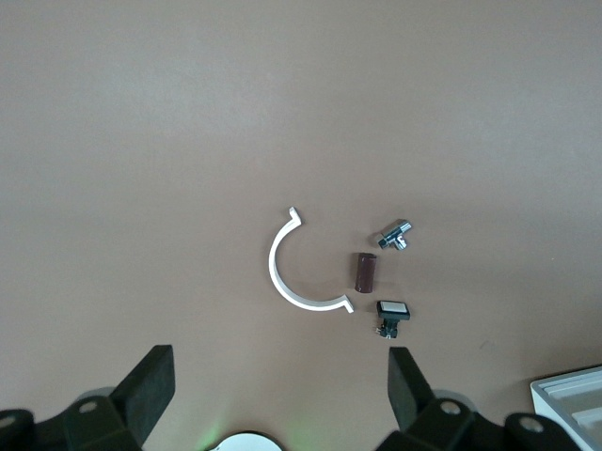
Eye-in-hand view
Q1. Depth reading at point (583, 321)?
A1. 61.9cm.

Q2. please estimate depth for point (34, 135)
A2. 58.0cm.

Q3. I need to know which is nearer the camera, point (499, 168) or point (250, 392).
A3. Point (499, 168).

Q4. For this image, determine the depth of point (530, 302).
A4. 61.4cm.

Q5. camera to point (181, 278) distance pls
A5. 62.7cm.

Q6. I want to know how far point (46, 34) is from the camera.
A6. 54.4cm.

